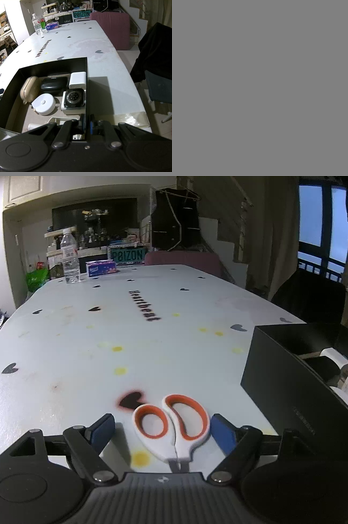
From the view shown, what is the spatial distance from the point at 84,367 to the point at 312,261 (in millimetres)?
2857

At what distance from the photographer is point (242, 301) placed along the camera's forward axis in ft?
1.565

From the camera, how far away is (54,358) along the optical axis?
0.237 m

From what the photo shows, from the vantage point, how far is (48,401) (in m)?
0.169

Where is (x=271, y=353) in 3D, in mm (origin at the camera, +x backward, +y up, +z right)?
(-153, -2, 82)

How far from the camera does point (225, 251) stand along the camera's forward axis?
6.437 feet

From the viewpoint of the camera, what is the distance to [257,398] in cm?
17.6

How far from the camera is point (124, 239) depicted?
174.6 centimetres

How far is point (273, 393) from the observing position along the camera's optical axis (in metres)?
0.154

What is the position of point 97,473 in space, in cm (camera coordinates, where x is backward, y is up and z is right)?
(-5.6, -4.2, -2.6)

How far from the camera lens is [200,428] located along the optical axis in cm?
15.4

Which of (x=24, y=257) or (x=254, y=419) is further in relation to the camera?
(x=24, y=257)

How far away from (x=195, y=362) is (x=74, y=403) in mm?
144

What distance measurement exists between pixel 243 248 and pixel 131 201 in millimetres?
1381

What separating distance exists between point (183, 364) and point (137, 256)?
1811mm

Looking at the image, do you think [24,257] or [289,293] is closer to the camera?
[289,293]

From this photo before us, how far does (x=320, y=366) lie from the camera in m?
0.192

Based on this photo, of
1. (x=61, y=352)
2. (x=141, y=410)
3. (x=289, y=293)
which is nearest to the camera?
(x=141, y=410)

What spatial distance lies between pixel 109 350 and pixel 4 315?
2012 mm

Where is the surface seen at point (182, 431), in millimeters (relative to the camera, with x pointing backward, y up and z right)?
(-147, -64, 8)

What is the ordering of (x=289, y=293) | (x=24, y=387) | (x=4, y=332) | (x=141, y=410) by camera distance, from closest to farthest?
(x=141, y=410), (x=24, y=387), (x=4, y=332), (x=289, y=293)

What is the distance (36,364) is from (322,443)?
1.057 feet

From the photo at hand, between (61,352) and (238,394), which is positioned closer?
(238,394)
